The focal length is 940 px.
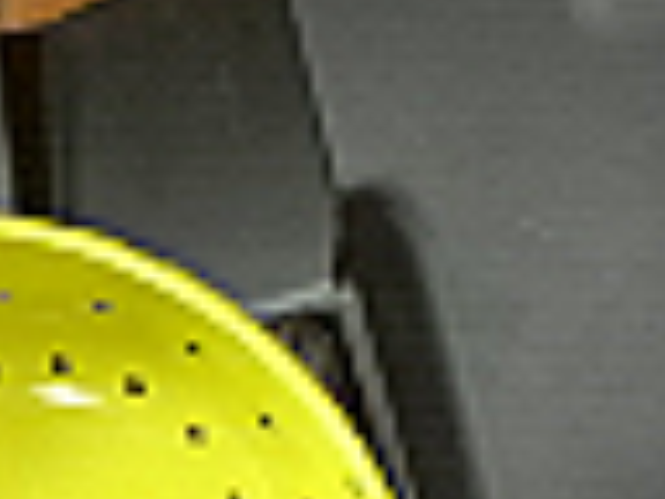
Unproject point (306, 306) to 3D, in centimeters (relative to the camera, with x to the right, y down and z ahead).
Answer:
(-1.3, 2.8, 46.1)

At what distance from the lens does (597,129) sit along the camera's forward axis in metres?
0.427

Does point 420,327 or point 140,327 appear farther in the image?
point 420,327

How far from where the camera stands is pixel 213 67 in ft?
1.770

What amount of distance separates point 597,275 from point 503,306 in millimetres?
42

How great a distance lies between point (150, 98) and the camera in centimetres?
55.6

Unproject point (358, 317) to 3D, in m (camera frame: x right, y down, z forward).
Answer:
(0.011, 0.032, 0.436)

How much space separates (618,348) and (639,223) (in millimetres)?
55

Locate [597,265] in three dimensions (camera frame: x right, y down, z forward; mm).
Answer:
(115, 7, 418)

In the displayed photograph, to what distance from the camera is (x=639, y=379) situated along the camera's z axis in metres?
0.405

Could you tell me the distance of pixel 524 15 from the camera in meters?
0.443

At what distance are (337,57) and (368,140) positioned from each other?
0.155 feet

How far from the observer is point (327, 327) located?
0.434m

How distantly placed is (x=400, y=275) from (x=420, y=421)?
0.068 meters

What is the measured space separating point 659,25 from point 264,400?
0.345 metres

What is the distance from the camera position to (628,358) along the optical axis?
40.8cm

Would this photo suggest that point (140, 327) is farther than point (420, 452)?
No

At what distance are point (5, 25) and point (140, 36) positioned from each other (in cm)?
37.3

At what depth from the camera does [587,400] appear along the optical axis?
410mm

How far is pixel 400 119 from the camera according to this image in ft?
1.491
